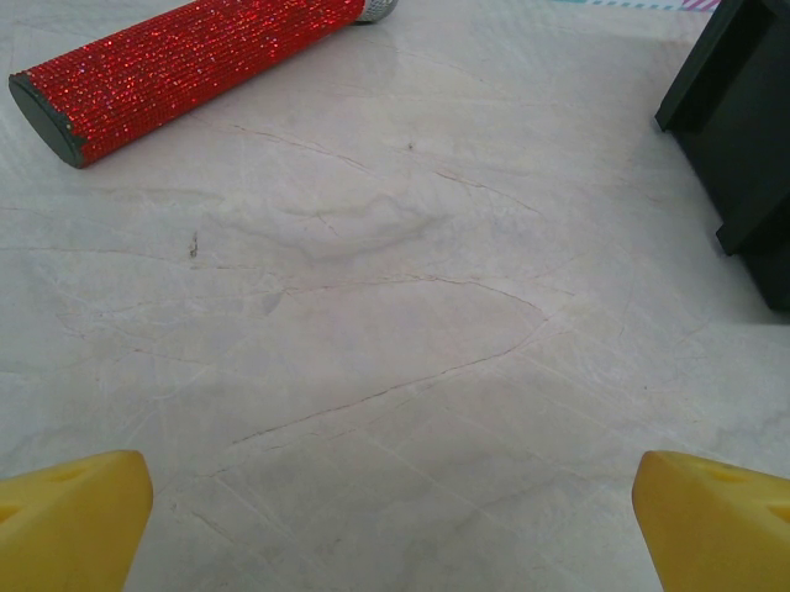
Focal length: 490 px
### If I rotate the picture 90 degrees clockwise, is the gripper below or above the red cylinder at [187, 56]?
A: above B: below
B

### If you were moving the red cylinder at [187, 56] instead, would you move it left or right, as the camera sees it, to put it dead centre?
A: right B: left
A

